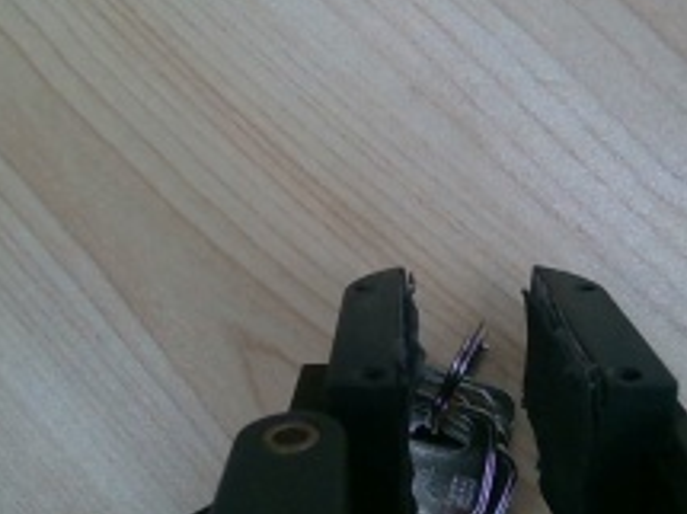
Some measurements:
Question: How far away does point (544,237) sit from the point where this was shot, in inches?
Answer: 4.8 inches

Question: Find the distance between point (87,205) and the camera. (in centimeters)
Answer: 14.2 centimeters

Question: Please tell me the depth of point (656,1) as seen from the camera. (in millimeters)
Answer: 121 millimeters

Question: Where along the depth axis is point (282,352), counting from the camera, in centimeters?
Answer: 12.9 centimeters

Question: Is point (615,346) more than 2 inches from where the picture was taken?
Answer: yes

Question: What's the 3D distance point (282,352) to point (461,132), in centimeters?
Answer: 5.2 centimeters

